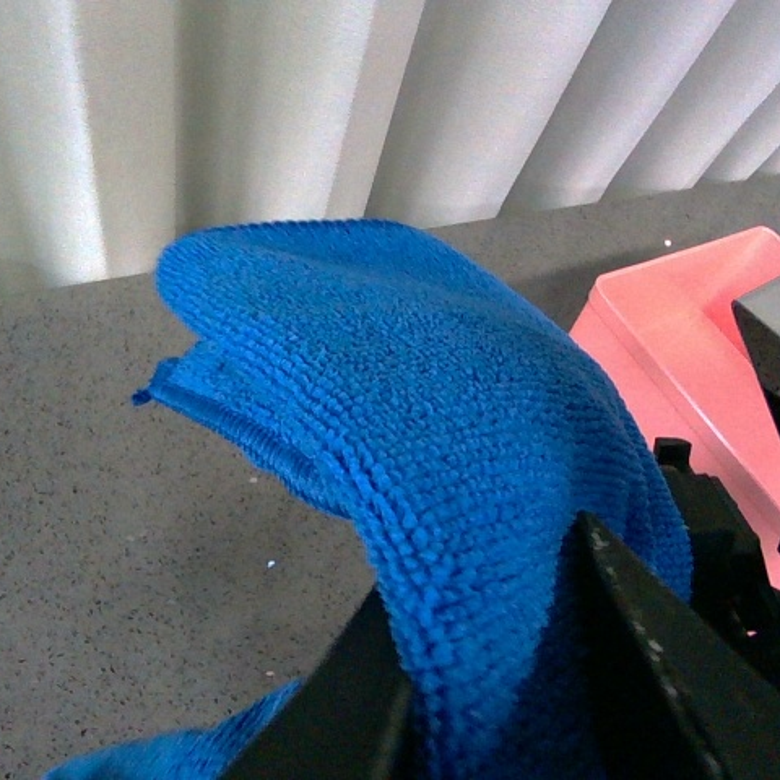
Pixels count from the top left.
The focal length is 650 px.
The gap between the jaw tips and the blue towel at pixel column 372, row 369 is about 33 mm.
